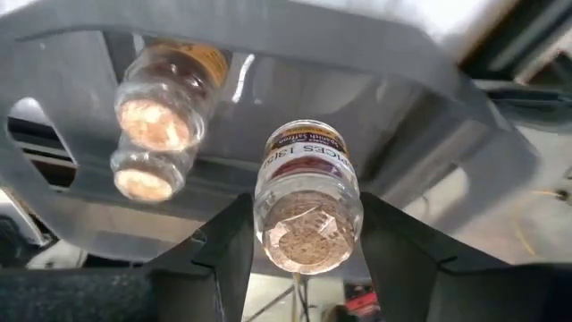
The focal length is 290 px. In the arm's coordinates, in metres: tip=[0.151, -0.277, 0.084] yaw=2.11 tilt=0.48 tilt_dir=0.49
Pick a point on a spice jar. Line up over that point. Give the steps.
Spice jar: pixel (308, 210)
Where the gripper would land: (312, 209)
Error right in the image ≈ -0.003 m
Error up in the image ≈ 0.020 m
Image right, in the arm's axes = (cos(yaw), sin(yaw)) = (cos(2.11), sin(2.11)) = (-0.513, 0.858)
Image up, in the arm's axes = (-sin(yaw), cos(yaw)) = (-0.858, -0.513)
Move = error right * image right + error up * image up = -0.003 * (-0.513, 0.858) + 0.020 * (-0.858, -0.513) = (-0.016, -0.013) m
Target = tip + move = (0.151, -0.277) + (-0.016, -0.013) = (0.135, -0.290) m
Distance to move = sqrt((-0.016)^2 + (-0.013)^2) = 0.021 m
Lined up already (within 0.02 m)? 0.021 >= 0.02, so no
